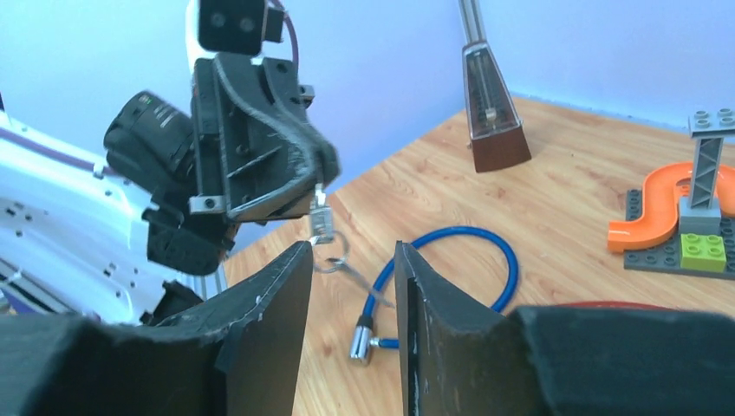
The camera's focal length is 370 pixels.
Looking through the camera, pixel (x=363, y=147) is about 0.838 meters away.
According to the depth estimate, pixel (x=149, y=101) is 0.274 meters from the camera.
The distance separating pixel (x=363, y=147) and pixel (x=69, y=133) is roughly 0.537 meters.
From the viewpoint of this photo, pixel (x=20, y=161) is 0.300 meters away.
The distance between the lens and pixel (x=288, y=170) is 0.169 meters.
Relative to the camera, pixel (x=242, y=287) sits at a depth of 0.096 meters.
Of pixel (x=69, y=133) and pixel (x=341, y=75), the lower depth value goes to pixel (x=69, y=133).
